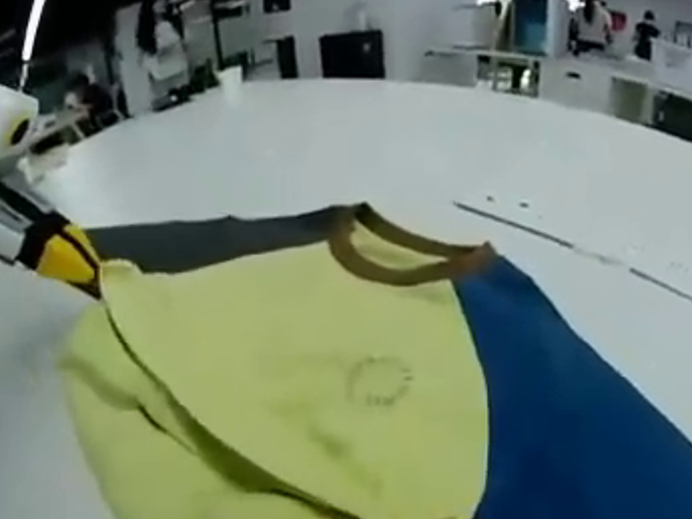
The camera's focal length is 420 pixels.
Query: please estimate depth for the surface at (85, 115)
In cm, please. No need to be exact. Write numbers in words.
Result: four hundred fifty centimetres
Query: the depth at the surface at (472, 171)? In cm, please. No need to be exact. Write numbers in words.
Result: forty-seven centimetres
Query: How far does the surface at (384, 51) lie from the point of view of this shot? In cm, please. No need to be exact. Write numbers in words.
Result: two hundred sixty centimetres
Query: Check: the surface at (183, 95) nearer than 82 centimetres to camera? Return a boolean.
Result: false
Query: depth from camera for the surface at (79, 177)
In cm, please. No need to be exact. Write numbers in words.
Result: eighty-four centimetres
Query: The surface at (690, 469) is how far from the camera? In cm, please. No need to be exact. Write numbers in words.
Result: fourteen centimetres
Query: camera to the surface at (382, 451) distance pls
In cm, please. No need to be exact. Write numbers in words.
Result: eighteen centimetres
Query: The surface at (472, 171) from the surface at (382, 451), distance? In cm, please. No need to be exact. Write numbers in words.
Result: thirty-seven centimetres
